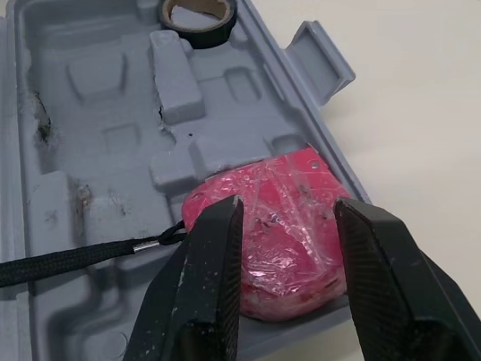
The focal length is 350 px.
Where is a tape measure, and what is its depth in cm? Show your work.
Pixel: (285, 233)
Endpoints: (239, 168), (327, 302)
Size in pixels = sqrt((327 - 239)**2 + (302 - 168)**2) = 160 px
True size ~ 5.7 cm
Distance from the camera = focal length * true size / size in pixels = 350 * 5.7 / 160 = 12.5 cm
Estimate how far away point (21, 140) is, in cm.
14.3
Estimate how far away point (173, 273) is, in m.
0.066
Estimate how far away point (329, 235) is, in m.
0.118
